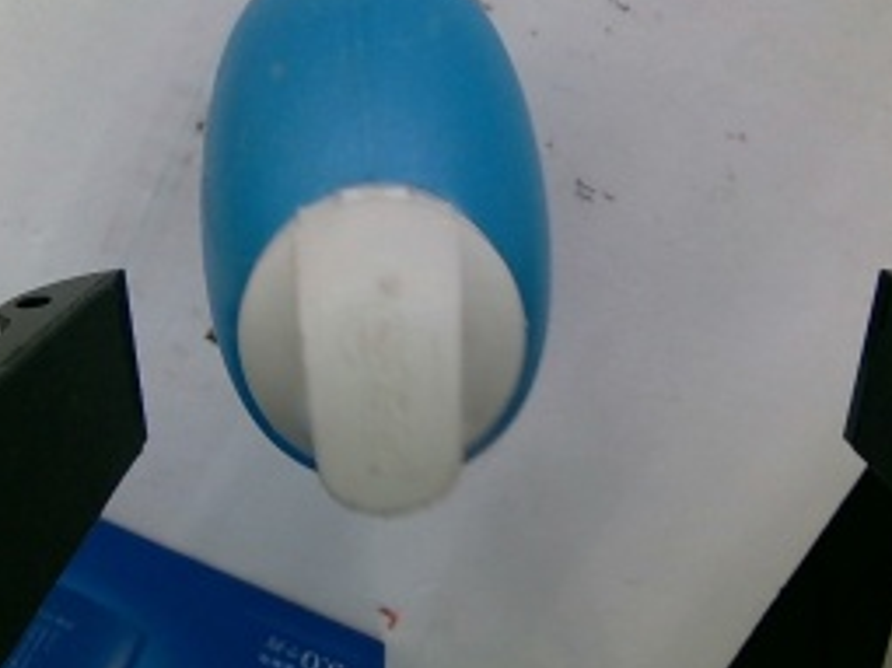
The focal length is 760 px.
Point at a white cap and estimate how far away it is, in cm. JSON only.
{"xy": [386, 365], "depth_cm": 9.0}
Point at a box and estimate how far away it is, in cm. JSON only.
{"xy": [211, 652], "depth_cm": 26.4}
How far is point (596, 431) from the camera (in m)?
0.302
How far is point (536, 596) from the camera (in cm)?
31.7
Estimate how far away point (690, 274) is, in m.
0.290
